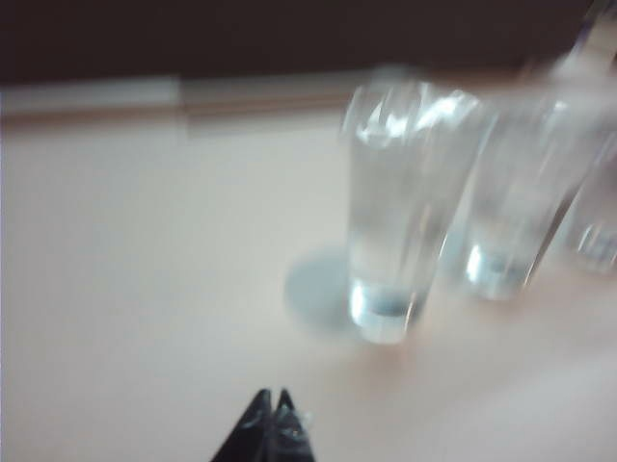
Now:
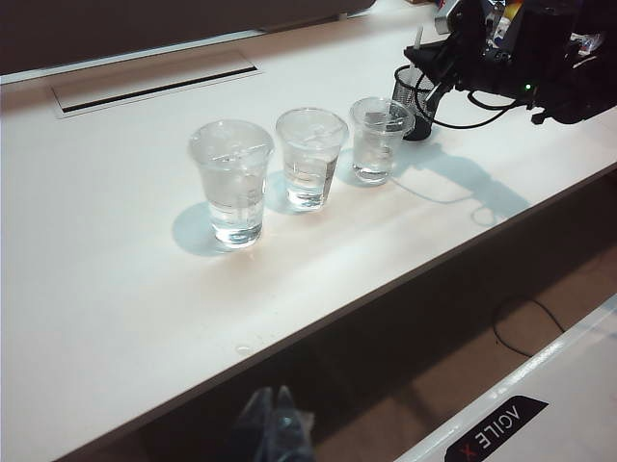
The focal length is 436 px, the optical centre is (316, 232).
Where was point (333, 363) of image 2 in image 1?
out of view
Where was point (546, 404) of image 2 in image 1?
out of view
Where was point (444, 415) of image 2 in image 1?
out of view
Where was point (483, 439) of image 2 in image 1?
out of view
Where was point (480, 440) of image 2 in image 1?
out of view
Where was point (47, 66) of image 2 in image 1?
[188, 90]
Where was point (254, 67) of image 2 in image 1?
hidden
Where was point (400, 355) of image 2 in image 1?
out of view
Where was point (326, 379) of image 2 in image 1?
out of view
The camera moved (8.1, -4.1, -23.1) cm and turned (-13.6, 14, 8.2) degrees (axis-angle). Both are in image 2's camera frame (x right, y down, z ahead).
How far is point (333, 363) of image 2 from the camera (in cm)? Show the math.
Same point in image 1: out of view, so can't triangulate
Estimated depth ≈ 129.3 cm
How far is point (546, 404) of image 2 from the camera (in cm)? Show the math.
Same point in image 1: out of view, so can't triangulate
Estimated depth ≈ 47.5 cm
